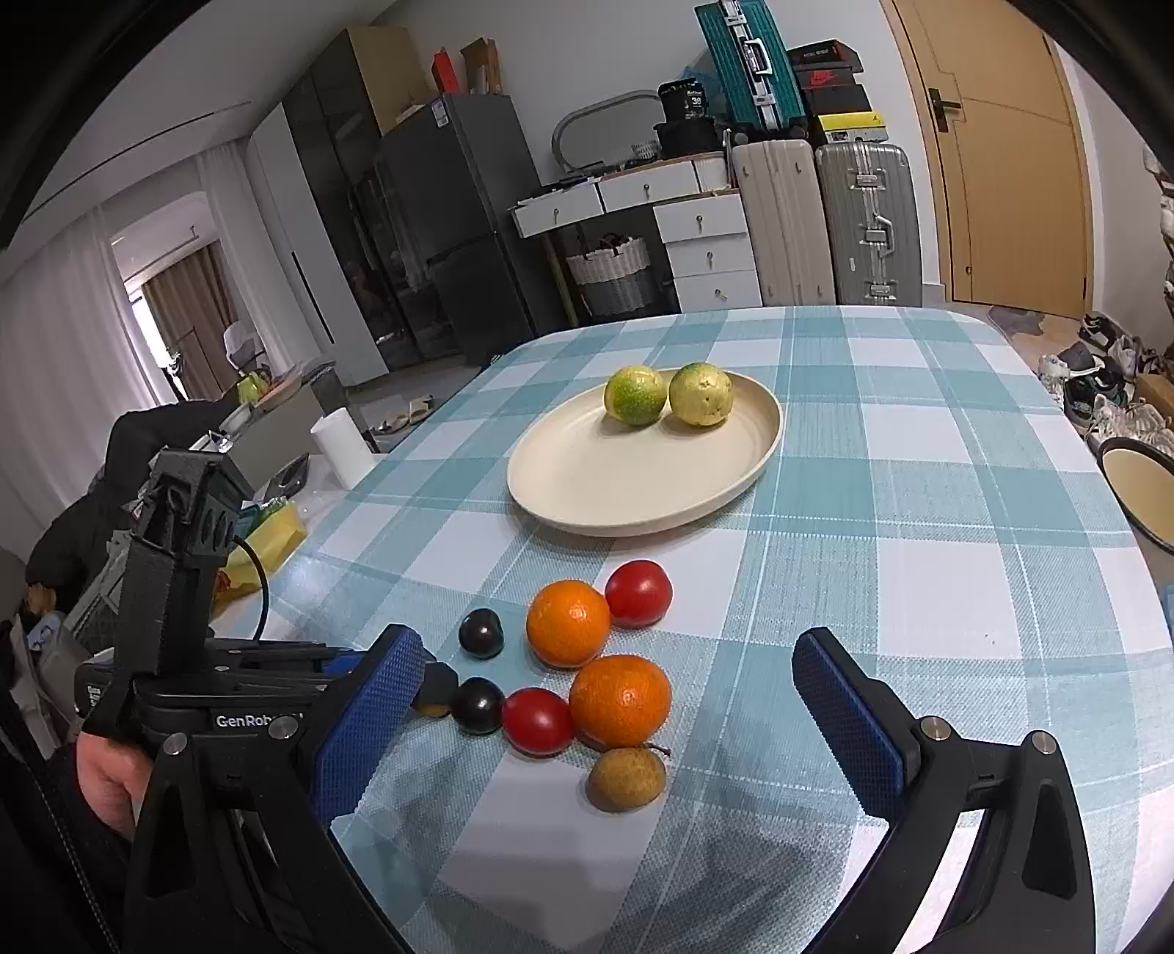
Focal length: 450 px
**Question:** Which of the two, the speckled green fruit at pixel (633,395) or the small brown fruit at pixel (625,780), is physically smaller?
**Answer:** The small brown fruit

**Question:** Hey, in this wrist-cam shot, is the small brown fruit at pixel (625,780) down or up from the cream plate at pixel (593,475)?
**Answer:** Down

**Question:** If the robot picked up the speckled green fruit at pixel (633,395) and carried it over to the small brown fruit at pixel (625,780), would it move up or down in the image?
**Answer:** Down

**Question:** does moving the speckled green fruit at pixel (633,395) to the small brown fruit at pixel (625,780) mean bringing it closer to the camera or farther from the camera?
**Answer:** Closer

